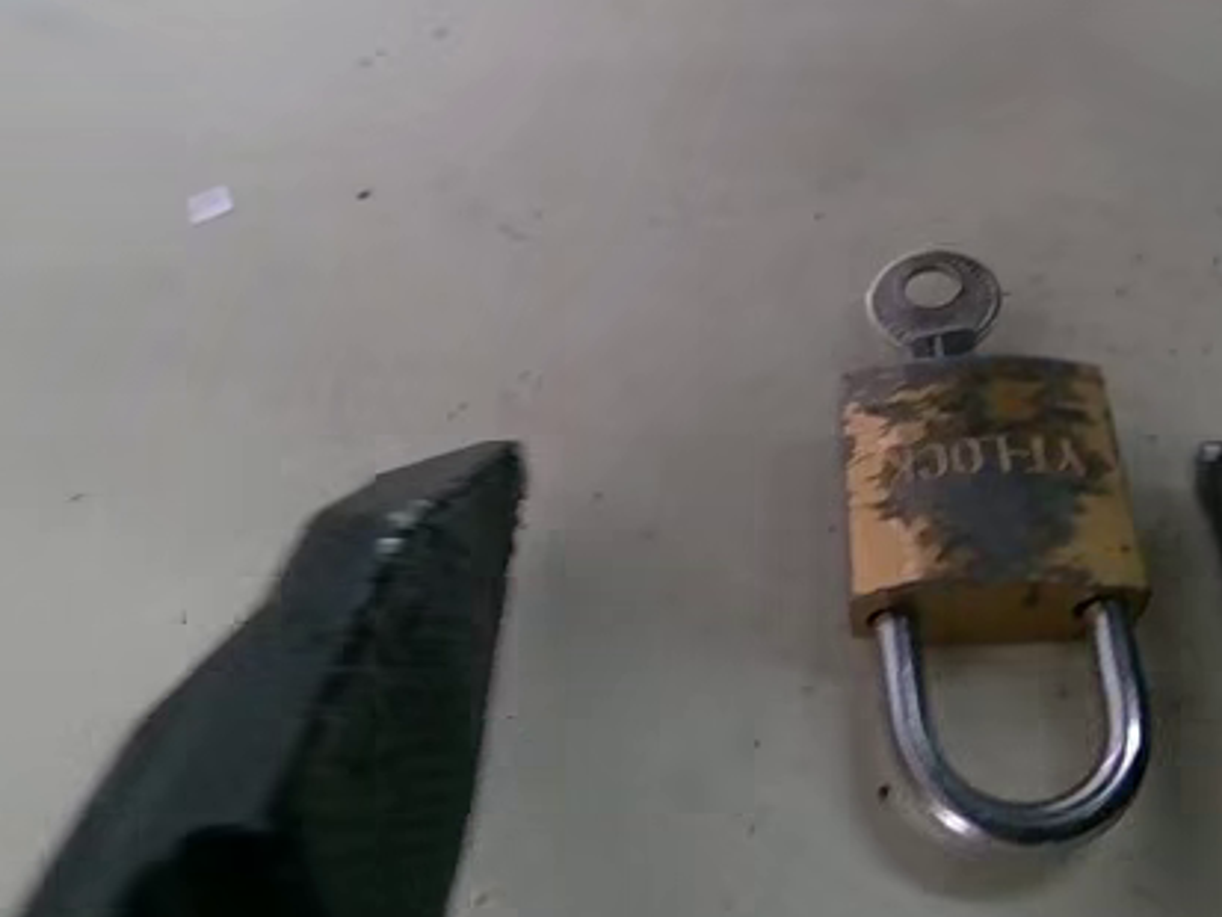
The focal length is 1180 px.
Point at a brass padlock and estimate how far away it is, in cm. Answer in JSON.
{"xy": [986, 492], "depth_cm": 9.4}
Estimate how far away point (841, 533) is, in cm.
10.2
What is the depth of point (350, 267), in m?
0.125
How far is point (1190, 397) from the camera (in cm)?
10.8
